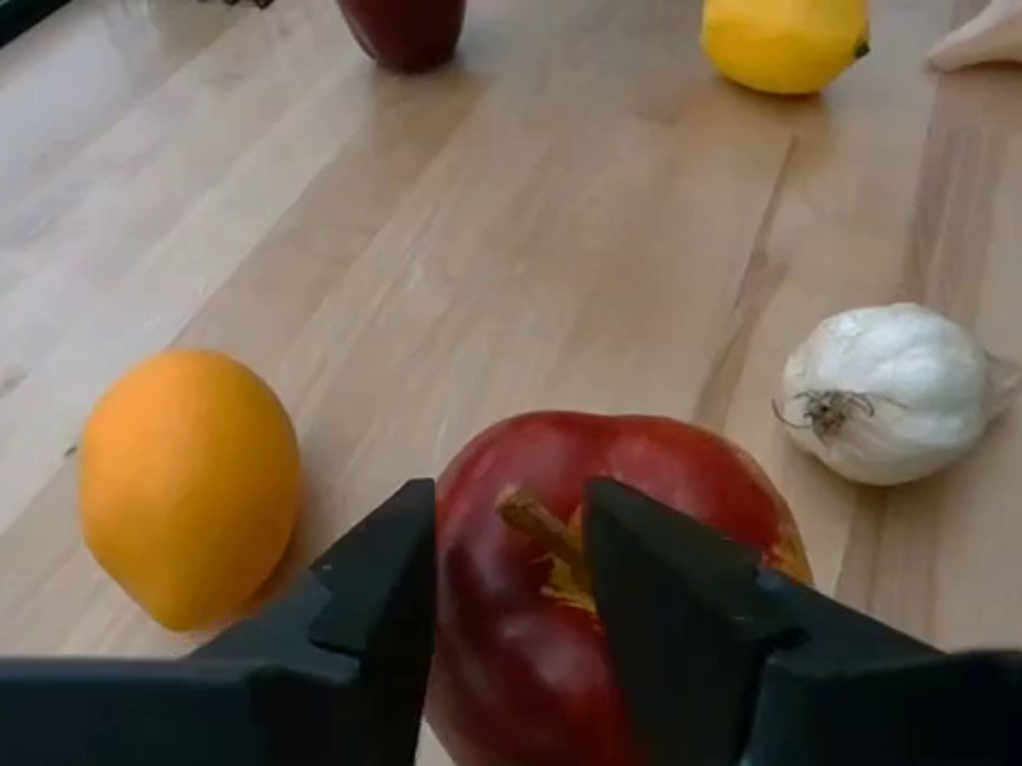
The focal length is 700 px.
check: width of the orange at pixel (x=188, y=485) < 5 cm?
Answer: Nope
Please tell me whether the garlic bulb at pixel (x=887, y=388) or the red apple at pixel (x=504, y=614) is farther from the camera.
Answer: The garlic bulb
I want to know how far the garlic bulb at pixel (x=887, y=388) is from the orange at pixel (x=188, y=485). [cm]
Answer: 16.7 cm
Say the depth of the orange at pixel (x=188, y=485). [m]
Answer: 0.166 m
